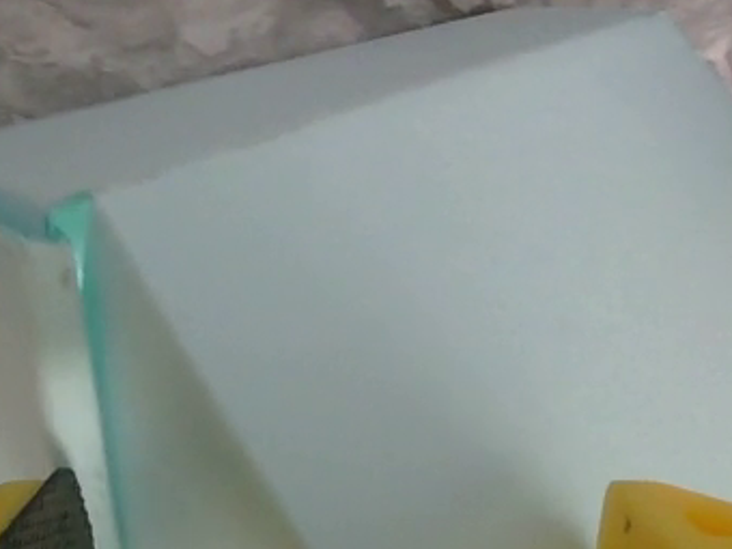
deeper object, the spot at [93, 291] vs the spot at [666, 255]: spot at [666, 255]
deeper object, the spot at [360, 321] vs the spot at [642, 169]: spot at [642, 169]
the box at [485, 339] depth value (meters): 0.11
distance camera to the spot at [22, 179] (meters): 0.09
